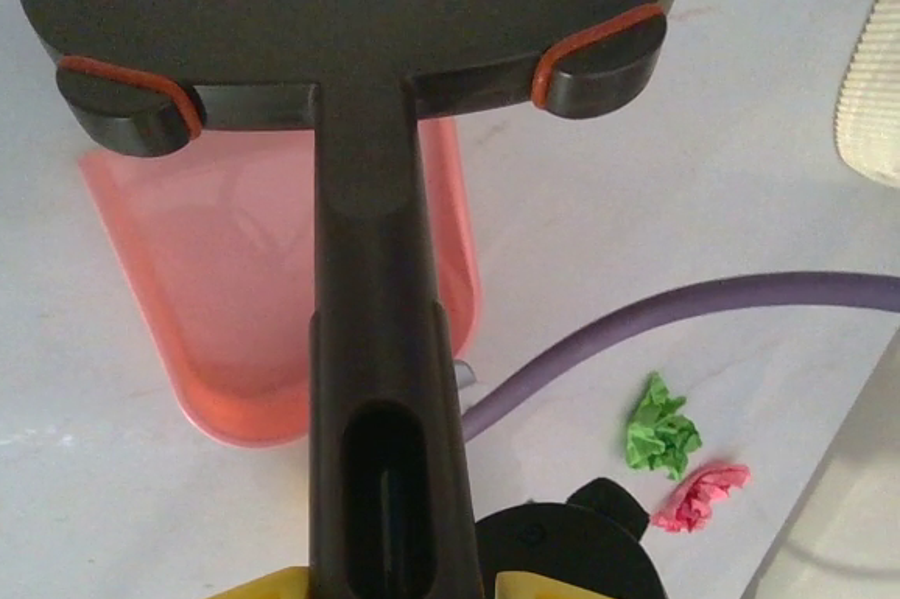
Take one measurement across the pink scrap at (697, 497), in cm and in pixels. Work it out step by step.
True size ≈ 8.1 cm
Edges: (666, 531), (732, 462)
Size in the image = √((732 − 666)² + (531 − 462)²) = 95 px
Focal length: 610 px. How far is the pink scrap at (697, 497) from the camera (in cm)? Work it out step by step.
Depth = focal length × true size / size in the image = 610 × 8.1 / 95 = 52.0 cm
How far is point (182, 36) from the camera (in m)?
0.11
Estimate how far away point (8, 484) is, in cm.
24.2
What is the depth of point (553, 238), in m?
0.32
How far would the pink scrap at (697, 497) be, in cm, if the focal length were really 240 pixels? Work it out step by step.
Depth = focal length × true size / size in the image = 240 × 8.1 / 95 = 20.5 cm
